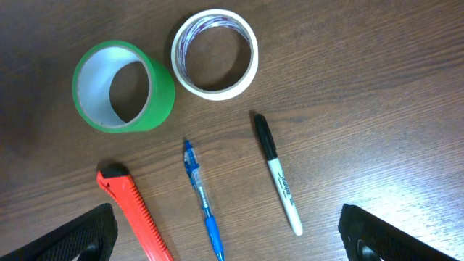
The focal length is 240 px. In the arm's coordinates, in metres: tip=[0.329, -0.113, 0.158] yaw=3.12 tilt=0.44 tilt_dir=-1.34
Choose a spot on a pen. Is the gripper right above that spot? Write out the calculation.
Pen: at (263, 130)
Going straight down, the gripper lands at: (248, 161)
Gap right in the picture ≈ 0.015 m
Gap up in the picture ≈ 0.033 m
Picture right, in the arm's axes = (cos(yaw), sin(yaw)) = (cos(3.12), sin(3.12)) = (-1.000, 0.022)
Picture up, in the arm's axes = (-sin(yaw), cos(yaw)) = (-0.022, -1.000)
Move = gap right · picture right + gap up · picture up = 0.015 · (-1.000, 0.022) + 0.033 · (-0.022, -1.000) = (-0.016, -0.033) m
Target = tip + move = (0.329, -0.113) + (-0.016, -0.033) = (0.313, -0.146) m
Distance to move = √((-0.016)² + (-0.033)²) = 0.037 m
Lined up (within 0.02 m)? 0.037 ≥ 0.02, so no
